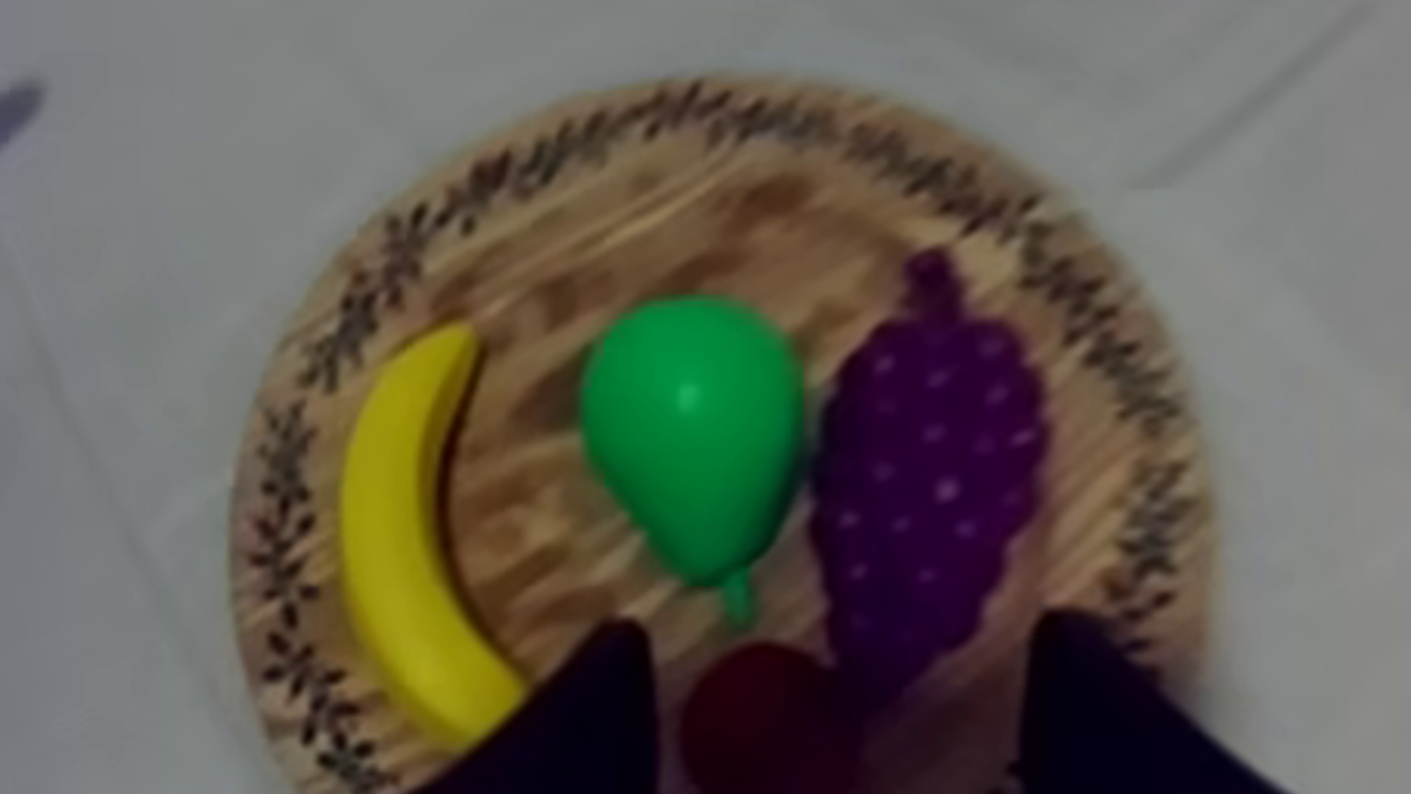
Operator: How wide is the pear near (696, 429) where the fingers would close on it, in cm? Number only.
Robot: 6.5
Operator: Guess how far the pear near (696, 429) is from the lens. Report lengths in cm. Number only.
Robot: 31.5
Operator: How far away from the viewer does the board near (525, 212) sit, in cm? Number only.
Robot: 39.5
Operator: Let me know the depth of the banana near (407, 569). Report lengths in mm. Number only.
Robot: 312
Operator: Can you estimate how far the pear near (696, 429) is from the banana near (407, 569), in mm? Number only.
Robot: 91
